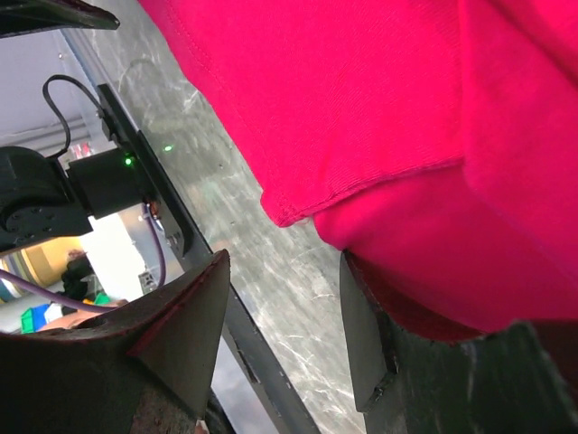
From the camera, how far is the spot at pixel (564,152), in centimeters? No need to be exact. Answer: Roughly 7 cm from the viewpoint.
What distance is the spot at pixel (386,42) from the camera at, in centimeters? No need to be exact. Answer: About 9 cm from the camera.
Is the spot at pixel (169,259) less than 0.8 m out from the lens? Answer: Yep.
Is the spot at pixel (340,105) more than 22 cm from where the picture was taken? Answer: Nope.
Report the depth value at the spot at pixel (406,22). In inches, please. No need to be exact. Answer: About 3 in from the camera.
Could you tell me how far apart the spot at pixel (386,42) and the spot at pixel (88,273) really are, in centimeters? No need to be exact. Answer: That's roughly 250 cm.
